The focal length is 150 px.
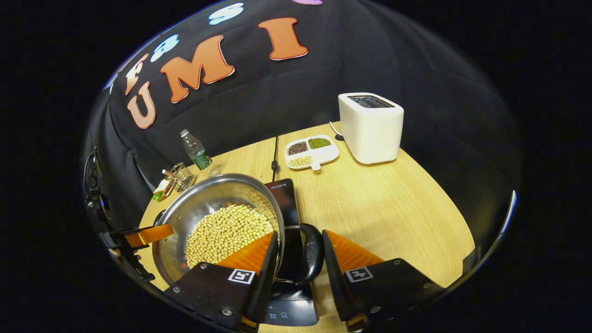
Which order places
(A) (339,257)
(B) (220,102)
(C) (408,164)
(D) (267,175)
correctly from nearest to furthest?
(A) (339,257) → (C) (408,164) → (D) (267,175) → (B) (220,102)

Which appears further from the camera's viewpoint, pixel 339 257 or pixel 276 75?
pixel 276 75

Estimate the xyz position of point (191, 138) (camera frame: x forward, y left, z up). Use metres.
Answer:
(0.392, 0.350, 0.120)

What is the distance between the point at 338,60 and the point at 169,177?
2.805ft

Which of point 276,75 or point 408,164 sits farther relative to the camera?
point 276,75

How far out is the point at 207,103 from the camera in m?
0.517

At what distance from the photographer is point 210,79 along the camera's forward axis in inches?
17.41

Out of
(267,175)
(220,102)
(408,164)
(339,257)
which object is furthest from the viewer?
(220,102)

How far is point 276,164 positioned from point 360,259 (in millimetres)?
351

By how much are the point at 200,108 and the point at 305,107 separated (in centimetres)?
49.0

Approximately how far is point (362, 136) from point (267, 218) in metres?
0.248

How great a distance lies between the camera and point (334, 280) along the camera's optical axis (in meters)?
0.066

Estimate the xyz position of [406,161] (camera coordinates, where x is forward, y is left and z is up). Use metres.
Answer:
(0.298, -0.275, 0.024)

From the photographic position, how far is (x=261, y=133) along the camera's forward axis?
26.09 inches

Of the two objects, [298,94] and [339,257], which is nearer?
[339,257]

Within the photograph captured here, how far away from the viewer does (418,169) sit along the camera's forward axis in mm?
267

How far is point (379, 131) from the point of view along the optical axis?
25.2cm

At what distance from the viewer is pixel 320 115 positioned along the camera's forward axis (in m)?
0.628

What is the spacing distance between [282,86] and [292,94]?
0.057m

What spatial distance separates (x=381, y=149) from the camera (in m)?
0.282

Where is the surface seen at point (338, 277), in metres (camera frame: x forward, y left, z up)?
(0.065, -0.026, -0.074)

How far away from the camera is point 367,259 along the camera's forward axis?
0.259 ft

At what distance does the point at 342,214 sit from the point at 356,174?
0.120 meters
